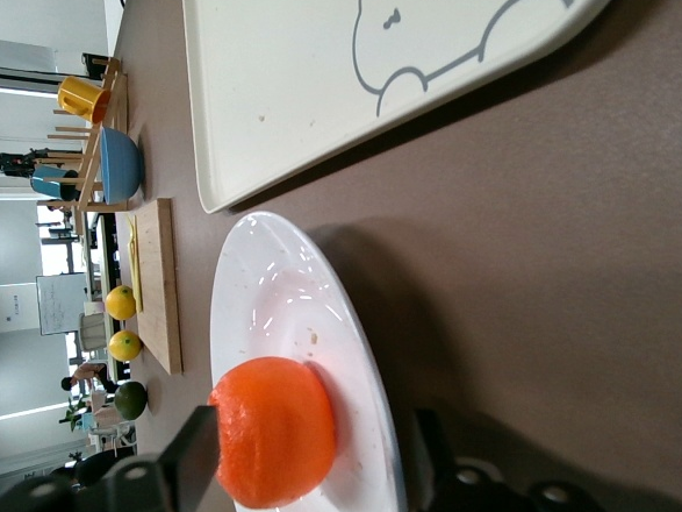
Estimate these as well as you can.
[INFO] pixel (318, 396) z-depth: 23 cm.
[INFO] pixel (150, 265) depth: 69 cm.
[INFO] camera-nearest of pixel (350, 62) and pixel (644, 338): Pixel (644, 338).
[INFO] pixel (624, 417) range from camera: 11 cm.
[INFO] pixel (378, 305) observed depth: 20 cm.
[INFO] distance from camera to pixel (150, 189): 74 cm.
